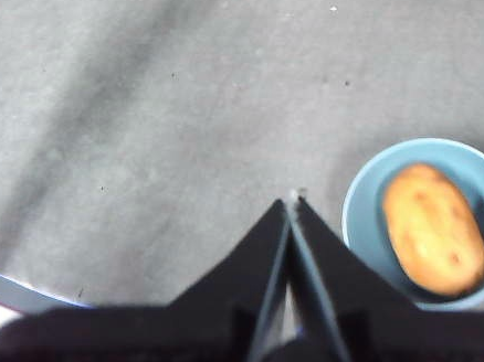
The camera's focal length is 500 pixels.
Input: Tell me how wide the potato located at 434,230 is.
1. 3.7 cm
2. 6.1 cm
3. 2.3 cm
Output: 2
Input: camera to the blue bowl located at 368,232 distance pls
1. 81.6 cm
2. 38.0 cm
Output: 2
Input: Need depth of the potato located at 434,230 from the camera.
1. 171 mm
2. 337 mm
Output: 2
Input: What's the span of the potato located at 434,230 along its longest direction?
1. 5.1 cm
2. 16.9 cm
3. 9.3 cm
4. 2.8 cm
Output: 3
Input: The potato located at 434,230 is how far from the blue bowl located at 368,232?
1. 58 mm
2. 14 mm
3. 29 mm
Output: 1
